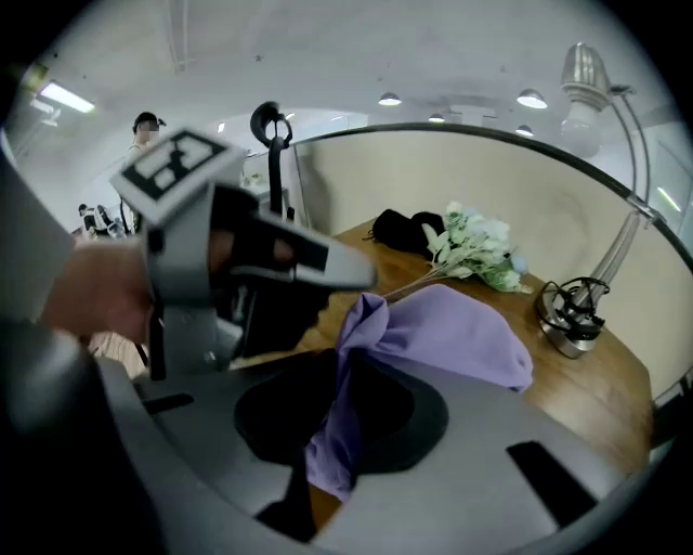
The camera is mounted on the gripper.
farther item, the surface at (380, 127) vs the surface at (366, 165)	the surface at (366, 165)
more remote of the surface at (492, 207) and the surface at (318, 165)	the surface at (318, 165)
measured distance the surface at (246, 315) to the surface at (380, 127)	58.2 cm
lens-to-surface at (388, 185) distance	46.8 cm
distance from camera to the surface at (205, 300)	7.3 cm
Distance (the surface at (318, 165), the surface at (366, 165))	29.5 cm
direct distance the surface at (205, 300)–the surface at (388, 185)	52.8 cm
the surface at (246, 315) depth	9.9 cm
